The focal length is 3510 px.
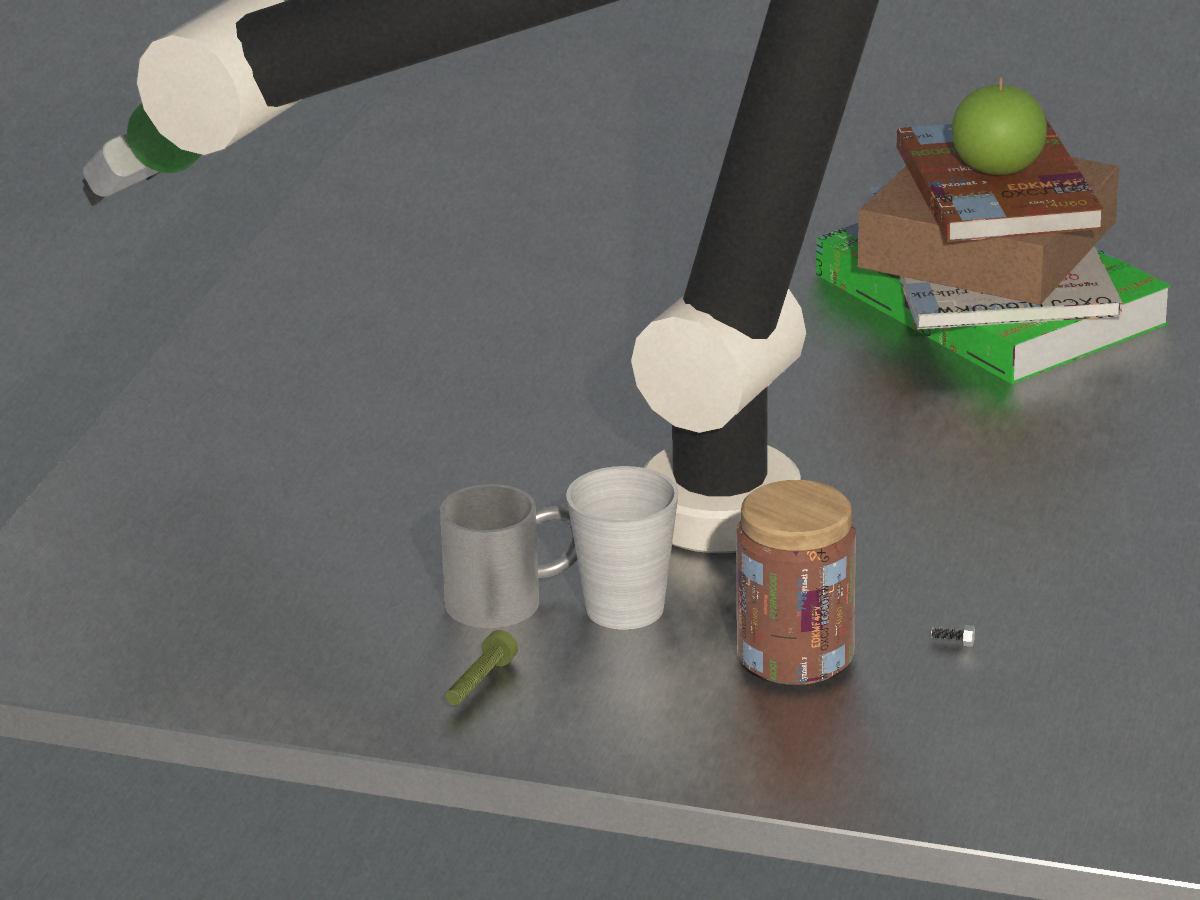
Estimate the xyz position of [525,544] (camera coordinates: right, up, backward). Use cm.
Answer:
(-5.1, -6.5, -241.1)

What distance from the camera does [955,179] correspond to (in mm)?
2779

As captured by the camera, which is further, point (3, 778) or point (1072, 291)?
point (3, 778)

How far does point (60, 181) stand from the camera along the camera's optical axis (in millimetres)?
5244

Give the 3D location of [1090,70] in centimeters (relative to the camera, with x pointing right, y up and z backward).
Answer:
(77.2, 59.7, -552.3)

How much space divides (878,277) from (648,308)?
18.8 cm

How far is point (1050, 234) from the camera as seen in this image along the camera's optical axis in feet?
8.951

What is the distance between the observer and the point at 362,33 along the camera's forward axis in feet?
7.880

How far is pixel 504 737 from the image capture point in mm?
2310

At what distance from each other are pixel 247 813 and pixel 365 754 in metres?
1.534

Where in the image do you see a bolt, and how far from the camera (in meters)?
[956,634], 2.394 meters

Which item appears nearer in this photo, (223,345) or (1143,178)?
(223,345)

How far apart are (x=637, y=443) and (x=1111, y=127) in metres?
0.710

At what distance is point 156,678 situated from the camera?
238.3 centimetres

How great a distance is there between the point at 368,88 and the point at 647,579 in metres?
3.214

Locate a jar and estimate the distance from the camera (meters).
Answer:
[796,582], 2.312 meters

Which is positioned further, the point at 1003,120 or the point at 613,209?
the point at 613,209

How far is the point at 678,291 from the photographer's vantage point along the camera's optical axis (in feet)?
9.437

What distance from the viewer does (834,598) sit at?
91.62 inches
